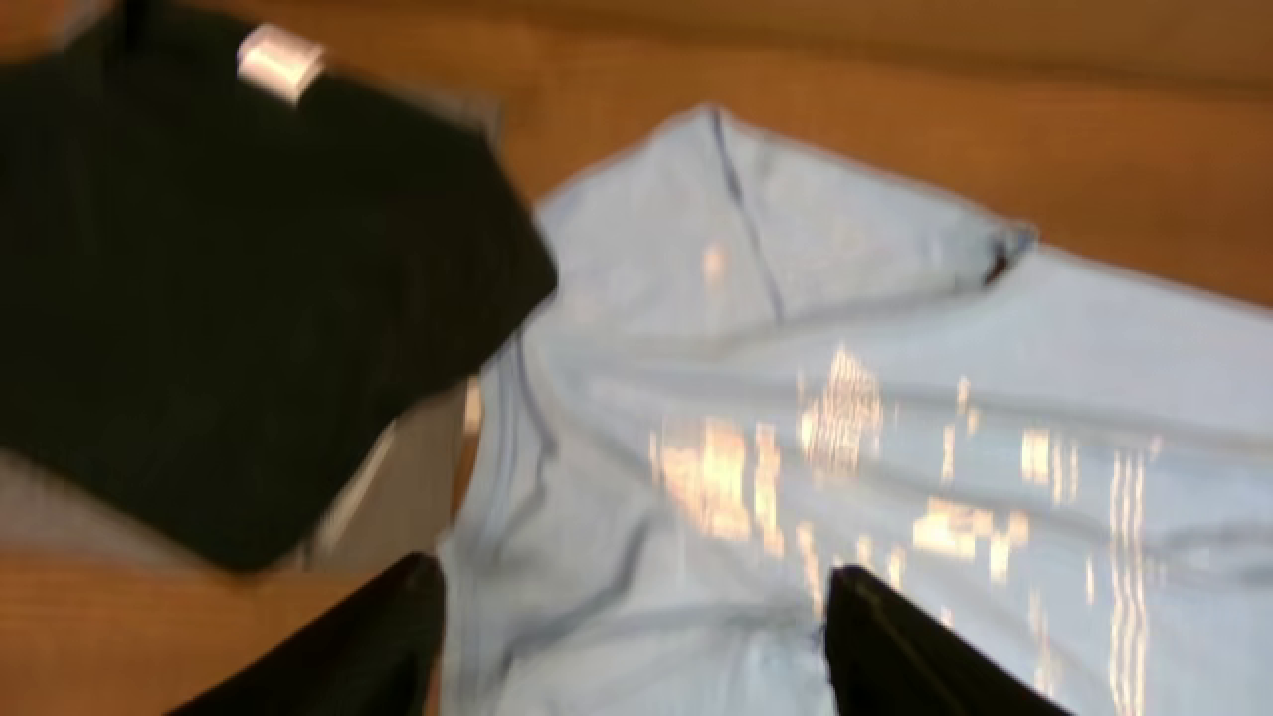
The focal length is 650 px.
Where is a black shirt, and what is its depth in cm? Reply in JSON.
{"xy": [219, 279], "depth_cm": 25.4}
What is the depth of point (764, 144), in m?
0.443
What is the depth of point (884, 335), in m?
0.428
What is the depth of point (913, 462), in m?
0.415
